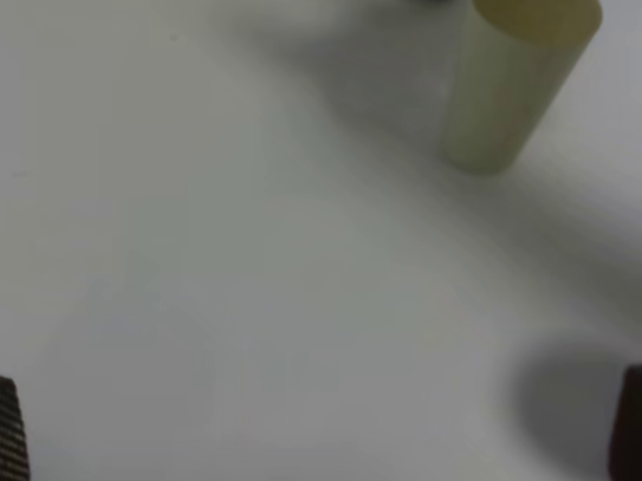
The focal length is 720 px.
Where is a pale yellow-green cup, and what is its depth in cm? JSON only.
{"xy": [532, 21], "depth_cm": 36.1}
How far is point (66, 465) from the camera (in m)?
0.287
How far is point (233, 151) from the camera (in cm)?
40.8
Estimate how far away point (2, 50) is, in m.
0.461
